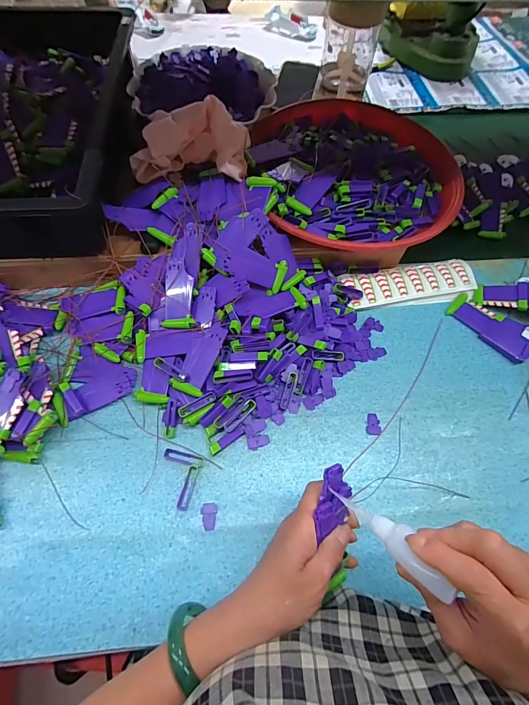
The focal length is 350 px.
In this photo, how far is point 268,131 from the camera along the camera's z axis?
543 millimetres

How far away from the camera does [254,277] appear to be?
445 mm

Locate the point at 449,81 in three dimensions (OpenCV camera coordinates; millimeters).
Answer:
(420, -615, 794)

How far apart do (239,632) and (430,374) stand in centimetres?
36.1

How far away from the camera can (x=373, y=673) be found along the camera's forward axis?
9.42 inches

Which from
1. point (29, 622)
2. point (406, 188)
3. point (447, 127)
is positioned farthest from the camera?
point (447, 127)

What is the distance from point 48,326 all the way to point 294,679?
1.486 feet

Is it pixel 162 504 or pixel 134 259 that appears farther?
pixel 134 259

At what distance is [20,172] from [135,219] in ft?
0.584

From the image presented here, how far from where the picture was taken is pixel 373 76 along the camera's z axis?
787 millimetres

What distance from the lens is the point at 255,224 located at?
430 mm

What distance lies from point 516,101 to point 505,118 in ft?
0.200

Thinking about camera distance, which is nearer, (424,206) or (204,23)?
(424,206)

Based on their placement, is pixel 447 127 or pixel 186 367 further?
pixel 447 127

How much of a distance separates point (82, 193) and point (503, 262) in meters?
0.609

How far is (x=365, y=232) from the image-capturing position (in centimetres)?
44.7

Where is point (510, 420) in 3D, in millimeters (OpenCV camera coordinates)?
(308, 86, 438)

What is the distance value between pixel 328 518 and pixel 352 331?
254 millimetres

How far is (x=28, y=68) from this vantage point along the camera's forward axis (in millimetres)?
529

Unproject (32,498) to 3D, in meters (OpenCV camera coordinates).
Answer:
(-0.256, 0.161, 0.385)

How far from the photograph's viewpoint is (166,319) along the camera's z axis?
44.2cm

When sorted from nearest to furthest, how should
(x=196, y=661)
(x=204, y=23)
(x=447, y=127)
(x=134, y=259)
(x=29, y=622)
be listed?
(x=196, y=661), (x=29, y=622), (x=134, y=259), (x=447, y=127), (x=204, y=23)

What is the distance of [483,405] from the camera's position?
1.468 ft
